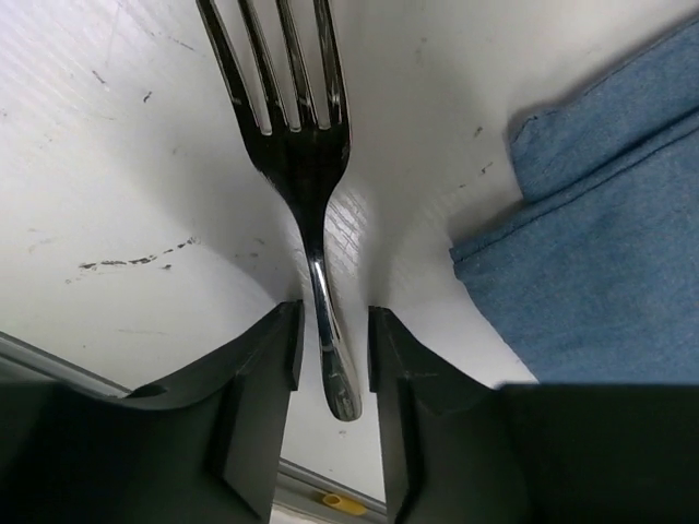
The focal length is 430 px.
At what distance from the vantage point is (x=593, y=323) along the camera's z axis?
156 mm

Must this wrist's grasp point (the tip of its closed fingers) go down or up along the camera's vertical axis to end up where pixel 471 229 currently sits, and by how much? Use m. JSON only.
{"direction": "up", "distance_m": 0.028}

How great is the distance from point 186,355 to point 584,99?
15.7 cm

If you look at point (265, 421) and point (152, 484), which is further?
point (265, 421)

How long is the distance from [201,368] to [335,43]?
7.4cm

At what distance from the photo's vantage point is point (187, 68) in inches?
3.69

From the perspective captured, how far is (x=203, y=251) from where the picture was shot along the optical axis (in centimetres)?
13.1

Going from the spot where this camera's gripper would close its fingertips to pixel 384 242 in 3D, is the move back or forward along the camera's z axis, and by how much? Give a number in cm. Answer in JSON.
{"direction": "back", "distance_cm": 1.8}

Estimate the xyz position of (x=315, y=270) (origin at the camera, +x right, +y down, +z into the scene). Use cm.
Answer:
(-1.1, 0.1, 13.4)

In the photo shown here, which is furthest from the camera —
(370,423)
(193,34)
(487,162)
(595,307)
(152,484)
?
(370,423)

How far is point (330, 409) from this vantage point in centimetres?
20.5

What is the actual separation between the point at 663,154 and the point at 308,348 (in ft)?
0.423

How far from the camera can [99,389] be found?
18.4 cm

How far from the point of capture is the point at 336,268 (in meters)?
0.138

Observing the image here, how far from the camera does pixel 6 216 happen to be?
119 mm

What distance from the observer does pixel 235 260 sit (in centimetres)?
13.4

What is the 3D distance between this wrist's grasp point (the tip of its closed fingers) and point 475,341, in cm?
6.0

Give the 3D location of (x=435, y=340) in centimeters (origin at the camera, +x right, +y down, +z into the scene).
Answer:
(3.3, 2.9, 16.7)

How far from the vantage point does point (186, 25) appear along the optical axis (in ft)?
0.288

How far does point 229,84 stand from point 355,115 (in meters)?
0.029

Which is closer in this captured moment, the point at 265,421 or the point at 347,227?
the point at 265,421

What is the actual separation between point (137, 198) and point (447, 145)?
84mm

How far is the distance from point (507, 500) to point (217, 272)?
0.121 meters

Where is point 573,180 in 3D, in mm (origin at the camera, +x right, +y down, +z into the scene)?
(60, -23, 114)

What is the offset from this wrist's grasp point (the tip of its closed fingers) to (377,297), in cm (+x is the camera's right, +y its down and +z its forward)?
(1.6, -0.6, -0.1)

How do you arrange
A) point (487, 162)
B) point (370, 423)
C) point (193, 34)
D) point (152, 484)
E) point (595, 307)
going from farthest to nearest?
1. point (370, 423)
2. point (595, 307)
3. point (487, 162)
4. point (193, 34)
5. point (152, 484)

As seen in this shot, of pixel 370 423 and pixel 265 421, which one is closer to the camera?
pixel 265 421
